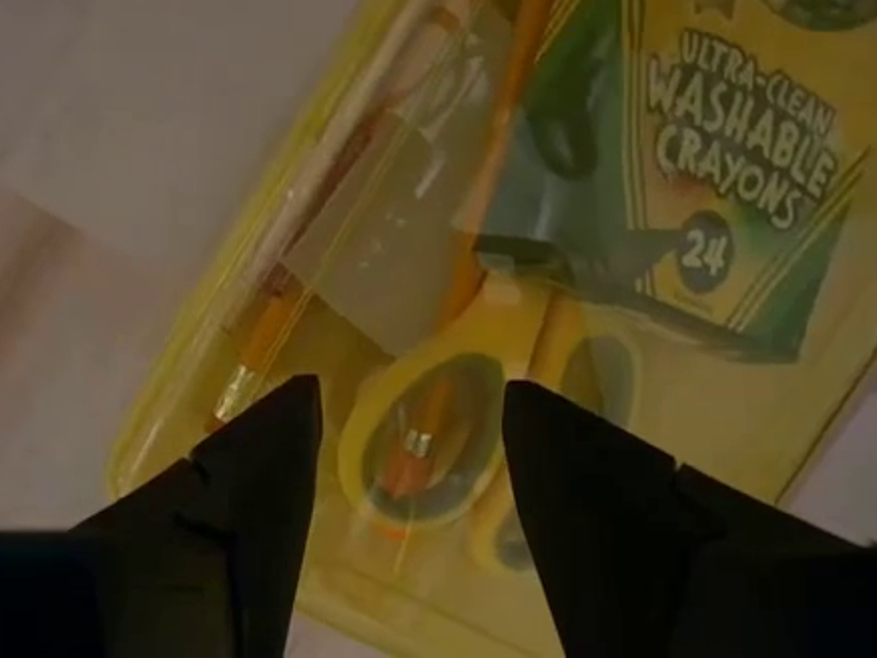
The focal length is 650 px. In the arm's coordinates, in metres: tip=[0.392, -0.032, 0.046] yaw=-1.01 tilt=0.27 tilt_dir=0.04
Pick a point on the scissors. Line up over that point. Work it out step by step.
Scissors: pixel (448, 408)
Where the gripper would land: (370, 353)
Error right in the picture ~ 0.020 m
Error up in the picture ~ -0.014 m
Picture right, in the arm's axes = (cos(yaw), sin(yaw)) = (cos(-1.01), sin(-1.01)) = (0.532, -0.847)
Picture up, in the arm's axes = (-sin(yaw), cos(yaw)) = (0.847, 0.532)
Move = error right * picture right + error up * picture up = 0.020 * (0.532, -0.847) + (-0.014) * (0.847, 0.532) = (-0.001, -0.024) m
Target = tip + move = (0.392, -0.032) + (-0.001, -0.024) = (0.391, -0.056) m
Length of the move = sqrt((-0.001)**2 + (-0.024)**2) = 0.024 m
Already lined up (within 0.02 m)? 0.024 >= 0.02, so no
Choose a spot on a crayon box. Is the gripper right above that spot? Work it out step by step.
Crayon box: pixel (719, 157)
Where the gripper would land: (370, 353)
Error right in the picture ~ 0.069 m
Error up in the picture ~ 0.046 m
Picture right, in the arm's axes = (cos(yaw), sin(yaw)) = (cos(-1.01), sin(-1.01)) = (0.532, -0.847)
Picture up, in the arm's axes = (-sin(yaw), cos(yaw)) = (0.847, 0.532)
Move = error right * picture right + error up * picture up = 0.069 * (0.532, -0.847) + 0.046 * (0.847, 0.532) = (0.076, -0.034) m
Target = tip + move = (0.392, -0.032) + (0.076, -0.034) = (0.468, -0.066) m
Length of the move = sqrt(0.076**2 + (-0.034)**2) = 0.083 m
Lined up (within 0.02 m)? 0.083 >= 0.02, so no
